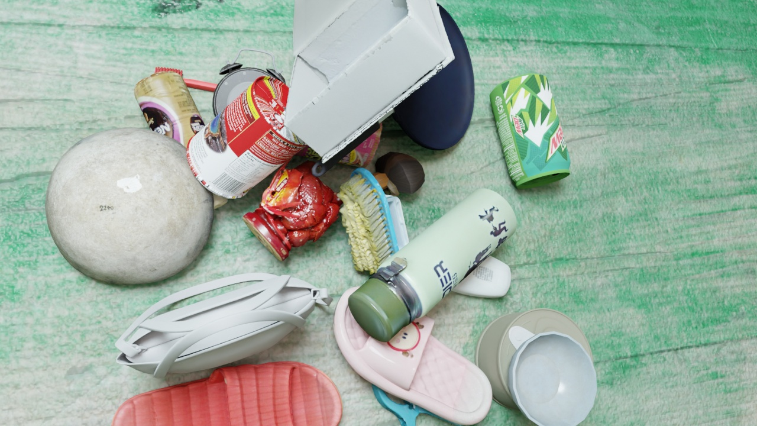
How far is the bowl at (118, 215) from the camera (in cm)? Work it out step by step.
Edge pixels: (45, 205), (213, 205)
Real span across the line of sight ≈ 17.8 cm
Span in the image = 213 - 45 = 168 px
Focal length ≈ 540 px
Distance = focal length × real span / span in the image = 540 × 17.8 / 168 = 57.2 cm
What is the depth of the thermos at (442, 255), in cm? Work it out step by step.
Edge pixels: (361, 327), (505, 199)
Real span across the line of sight ≈ 22.7 cm
Span in the image = √((505 - 361)² + (327 - 199)²) = 193 px
Distance = focal length × real span / span in the image = 540 × 22.7 / 193 = 63.5 cm
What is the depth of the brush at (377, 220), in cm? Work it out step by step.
Edge pixels: (356, 168), (382, 263)
Real span across the line of sight ≈ 11.8 cm
Span in the image = √((382 - 356)² + (263 - 168)²) = 98 px
Distance = focal length × real span / span in the image = 540 × 11.8 / 98 = 65.0 cm
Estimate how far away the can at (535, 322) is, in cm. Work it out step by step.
Edge pixels: (493, 398), (587, 338)
Real span across the line of sight ≈ 14.0 cm
Span in the image = √((587 - 493)² + (398 - 338)²) = 112 px
Distance = focal length × real span / span in the image = 540 × 14.0 / 112 = 67.5 cm
